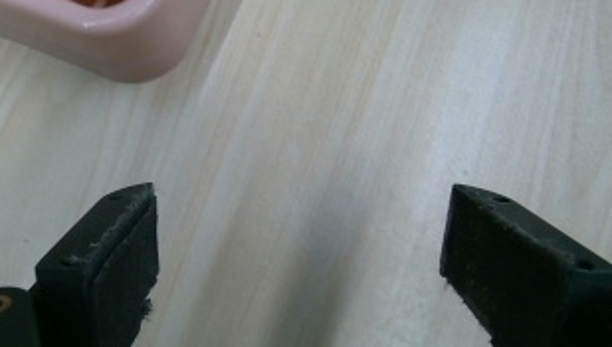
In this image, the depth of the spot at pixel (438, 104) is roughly 15.5 centimetres.
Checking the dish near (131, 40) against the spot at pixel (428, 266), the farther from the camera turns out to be the spot at pixel (428, 266).
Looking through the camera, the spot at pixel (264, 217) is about 14.1 centimetres away.
